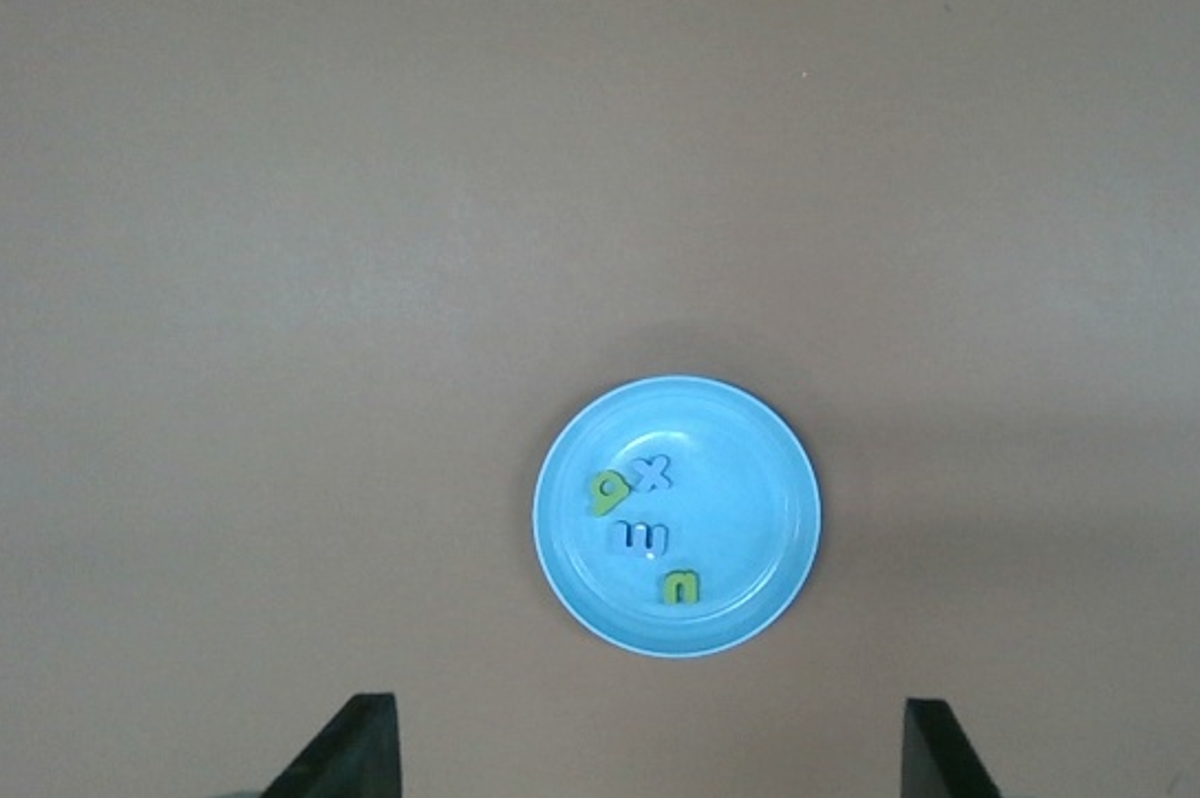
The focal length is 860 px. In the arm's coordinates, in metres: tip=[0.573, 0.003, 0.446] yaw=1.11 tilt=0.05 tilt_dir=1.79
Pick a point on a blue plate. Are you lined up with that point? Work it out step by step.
Blue plate: pixel (676, 492)
Going straight down, the gripper lands at: (668, 474)
Gap right in the picture ≈ 0.005 m
Gap up in the picture ≈ -0.013 m
Picture right, in the arm's axes = (cos(yaw), sin(yaw)) = (cos(1.11), sin(1.11)) = (0.445, 0.896)
Picture up, in the arm's axes = (-sin(yaw), cos(yaw)) = (-0.896, 0.445)
Move = gap right × picture right + gap up × picture up = 0.005 × (0.445, 0.896) + (-0.013) × (-0.896, 0.445) = (0.014, -0.001) m
Target = tip + move = (0.573, 0.003) + (0.014, -0.001) = (0.587, 0.002) m
Length of the move = √(0.014² + (-0.001)²) = 0.014 m
Lined up (within 0.02 m)? 0.014 < 0.02, so yes
